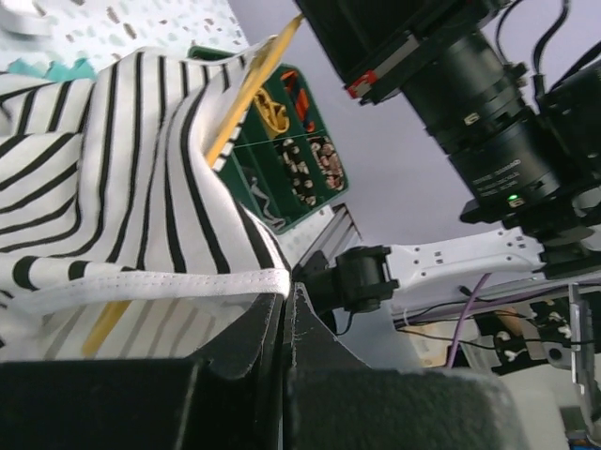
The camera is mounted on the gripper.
When you look at this picture and think about how far things are from the camera, which would you say is nearer, point (x=368, y=245) or point (x=357, y=119)? Reply in plain English. Closer: point (x=357, y=119)
Estimate the true distance between point (x=348, y=37) and point (x=447, y=197). No need to be exact. Reply in plain English. roughly 22 inches
How much extra distance from the camera does point (x=428, y=263) have compared with point (x=42, y=172)? No need to be exact. Reply in plain English. About 9 inches.
Nearer to camera: point (x=447, y=197), or point (x=48, y=191)? Reply in plain English. The closer one is point (x=48, y=191).
Determine whether point (x=348, y=37) is located at a distance greater than 5 inches from the camera. Yes.
